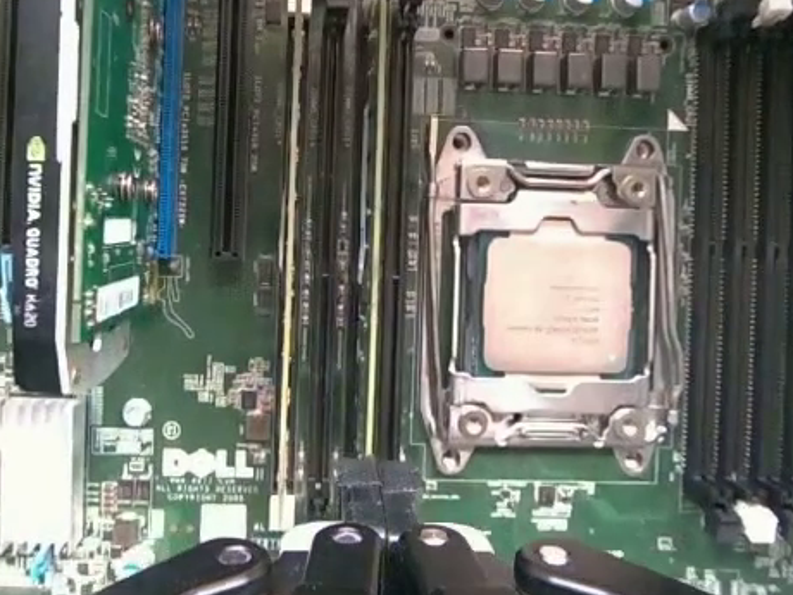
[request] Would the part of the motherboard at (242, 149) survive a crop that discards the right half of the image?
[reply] Yes
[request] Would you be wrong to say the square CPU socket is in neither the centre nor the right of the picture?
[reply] Yes
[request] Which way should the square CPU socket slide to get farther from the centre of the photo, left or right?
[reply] Right
